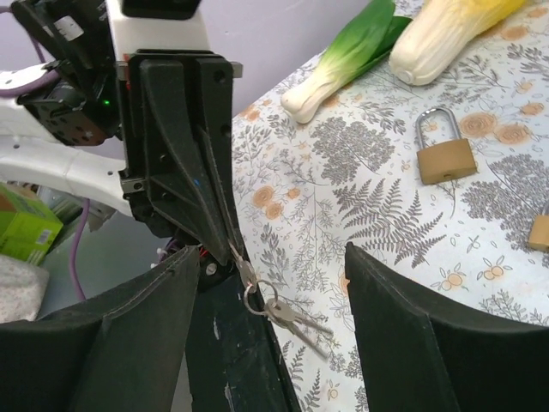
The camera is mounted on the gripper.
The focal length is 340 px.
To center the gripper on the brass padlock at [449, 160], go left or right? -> right
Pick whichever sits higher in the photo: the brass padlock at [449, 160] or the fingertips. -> the brass padlock at [449, 160]
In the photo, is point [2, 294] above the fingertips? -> no
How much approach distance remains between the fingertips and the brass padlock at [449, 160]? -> about 202 mm
